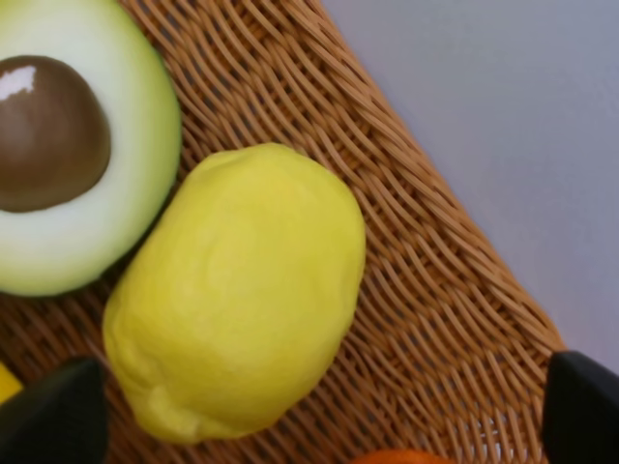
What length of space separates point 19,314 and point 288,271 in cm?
9.3

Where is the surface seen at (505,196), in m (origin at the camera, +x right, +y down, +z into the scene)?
(0.067, -0.013, 0.200)

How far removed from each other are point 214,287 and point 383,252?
7.7 centimetres

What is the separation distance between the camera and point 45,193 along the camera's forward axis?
5.31 inches

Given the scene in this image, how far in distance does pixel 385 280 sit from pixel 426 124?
5.5 cm

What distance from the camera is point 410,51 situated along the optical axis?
0.626ft

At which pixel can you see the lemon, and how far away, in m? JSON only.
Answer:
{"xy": [237, 291], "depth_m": 0.133}

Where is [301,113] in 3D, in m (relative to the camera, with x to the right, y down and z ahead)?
(-0.002, -0.038, 0.182)

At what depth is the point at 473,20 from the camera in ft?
0.603

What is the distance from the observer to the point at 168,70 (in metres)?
0.192

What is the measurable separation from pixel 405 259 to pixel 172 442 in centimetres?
9.4

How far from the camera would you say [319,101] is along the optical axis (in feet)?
0.588

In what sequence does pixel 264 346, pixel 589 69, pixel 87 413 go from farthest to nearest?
pixel 589 69
pixel 264 346
pixel 87 413

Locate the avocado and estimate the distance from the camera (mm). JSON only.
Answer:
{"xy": [68, 145], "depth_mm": 134}

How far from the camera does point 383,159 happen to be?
18.1cm

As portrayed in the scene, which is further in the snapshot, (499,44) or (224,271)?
(499,44)

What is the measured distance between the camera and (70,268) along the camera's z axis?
0.136 meters

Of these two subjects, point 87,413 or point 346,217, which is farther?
point 346,217

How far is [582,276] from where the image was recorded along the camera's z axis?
0.202 m
